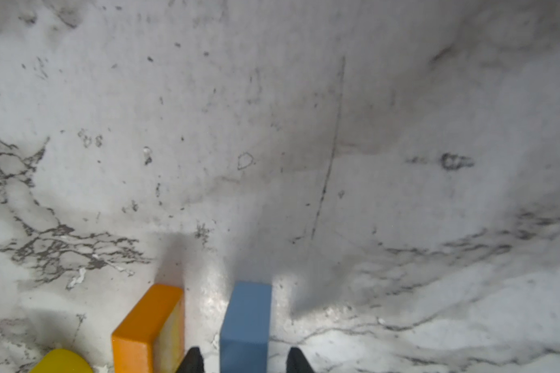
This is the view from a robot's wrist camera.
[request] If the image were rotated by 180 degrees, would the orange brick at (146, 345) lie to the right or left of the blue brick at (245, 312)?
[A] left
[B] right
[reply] B
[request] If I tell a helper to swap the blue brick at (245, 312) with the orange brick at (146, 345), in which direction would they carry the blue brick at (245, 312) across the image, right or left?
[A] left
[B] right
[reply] A
